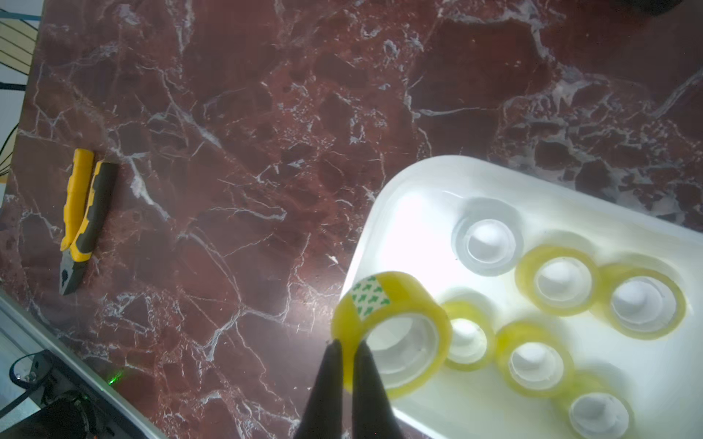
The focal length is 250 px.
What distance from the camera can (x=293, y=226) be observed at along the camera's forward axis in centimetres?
24.8

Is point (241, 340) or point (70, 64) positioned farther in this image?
point (70, 64)

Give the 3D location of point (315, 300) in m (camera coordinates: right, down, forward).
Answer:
(-0.030, 0.079, 0.247)

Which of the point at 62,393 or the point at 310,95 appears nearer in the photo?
the point at 310,95

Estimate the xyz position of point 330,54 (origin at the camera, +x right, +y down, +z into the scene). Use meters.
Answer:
(-0.014, -0.138, 0.228)

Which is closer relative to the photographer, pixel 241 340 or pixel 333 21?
pixel 333 21

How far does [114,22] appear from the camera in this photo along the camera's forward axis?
286 mm

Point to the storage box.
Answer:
(384, 228)

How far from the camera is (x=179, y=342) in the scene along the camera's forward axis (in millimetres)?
292

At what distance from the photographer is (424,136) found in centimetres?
21.3

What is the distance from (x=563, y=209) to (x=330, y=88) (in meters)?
0.213

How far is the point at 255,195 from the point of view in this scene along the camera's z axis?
0.840 ft

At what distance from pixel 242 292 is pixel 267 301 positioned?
0.031 m

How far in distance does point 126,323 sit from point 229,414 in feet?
0.554

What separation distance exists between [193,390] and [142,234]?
183 mm

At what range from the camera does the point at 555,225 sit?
19.1 cm

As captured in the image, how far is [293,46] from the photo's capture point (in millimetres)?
236

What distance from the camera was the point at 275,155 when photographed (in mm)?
248
